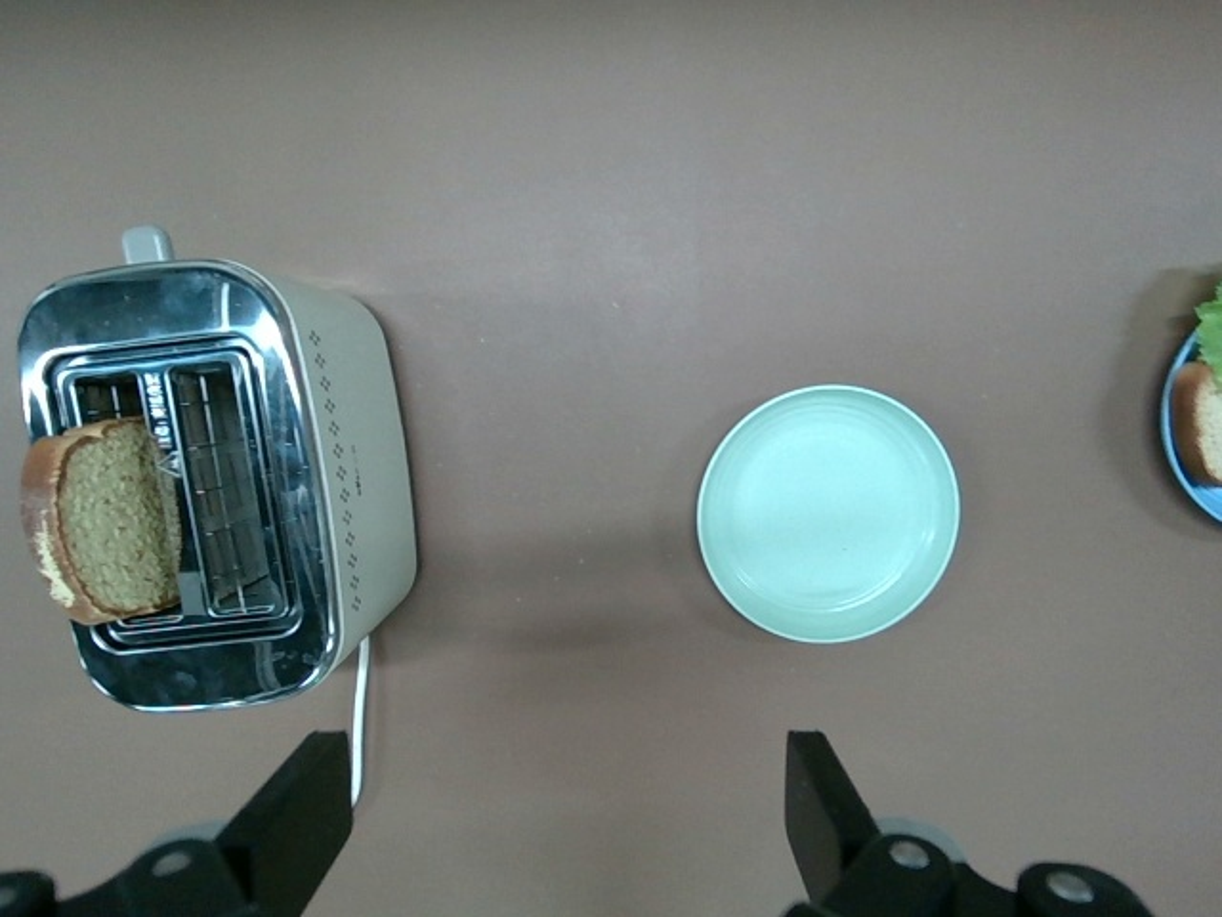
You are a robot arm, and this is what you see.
In terms of distance from the viewer, the bread slice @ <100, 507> is, compared with the blue plate @ <1194, 488>, closer.
In this photo, the way the blue plate @ <1194, 488> must go, left or right, to reach the bread slice is left.
For the blue plate @ <1194, 488> to get to the pale green plate @ <829, 491>, it must be dragged across the image to the left.
